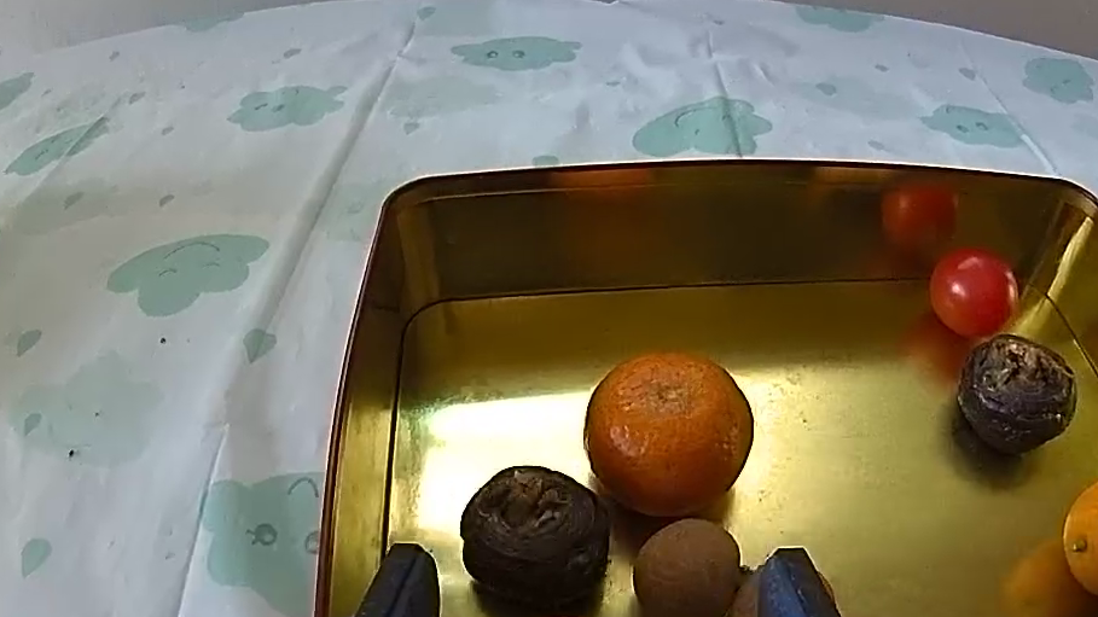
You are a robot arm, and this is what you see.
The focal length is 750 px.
How wide is the dark wrinkled fruit at <533, 529> from the gripper's point of view?
=> 0.034 m
Could you estimate how far the dark wrinkled fruit at <533, 529> is from the camera?
=> 0.161 m
What's the range from the camera to the gold tray?
=> 0.233 m
